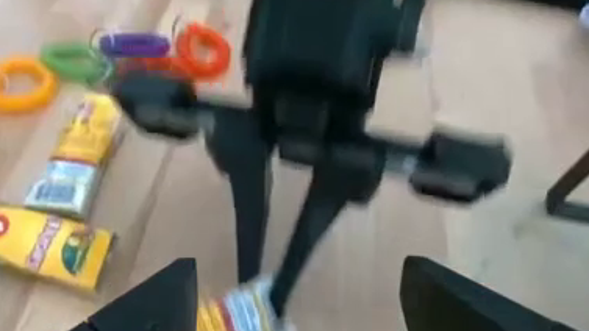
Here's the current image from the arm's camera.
<question>In this photo, does the point at (x=167, y=253) lie less than 60 cm from the point the shot was taken from?</question>
<answer>Yes.</answer>
<question>i need the depth for the point at (x=456, y=286)
Reply in plain English.</question>
<answer>Roughly 9.0 cm.</answer>
<question>Please report the distance between the lens and the point at (x=464, y=247). Reply in plain English.</question>
<answer>Roughly 33.2 cm.</answer>
<question>Pick the farther one: the point at (x=539, y=128) or the point at (x=177, y=175). Reply in plain English.</question>
<answer>I think the point at (x=539, y=128).</answer>
<question>How far is it from the point at (x=108, y=175) over to the point at (x=456, y=286)? Reply in plain English.</question>
<answer>Looks like 26.9 cm.</answer>
